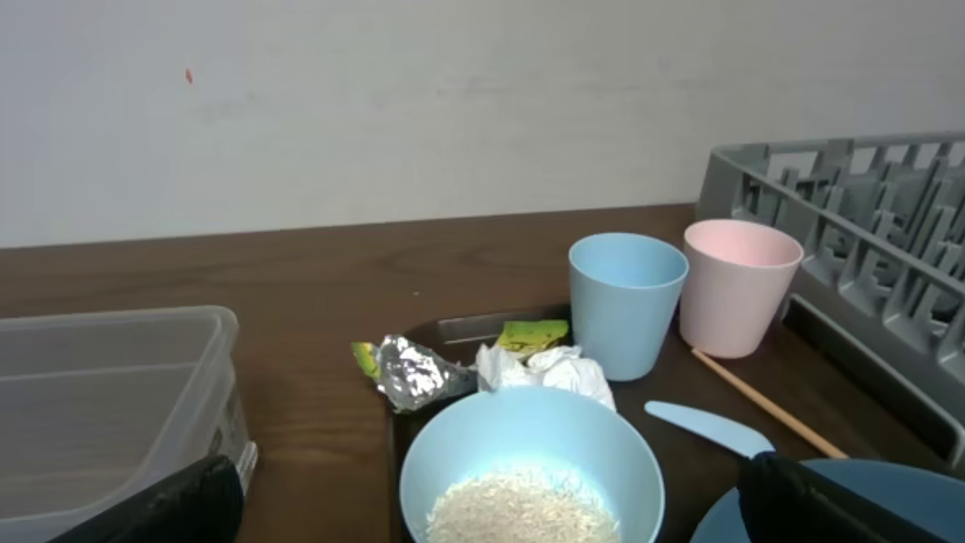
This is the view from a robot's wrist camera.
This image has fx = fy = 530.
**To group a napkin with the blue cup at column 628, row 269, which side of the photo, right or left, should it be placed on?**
Right.

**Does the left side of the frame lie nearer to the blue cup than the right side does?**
No.

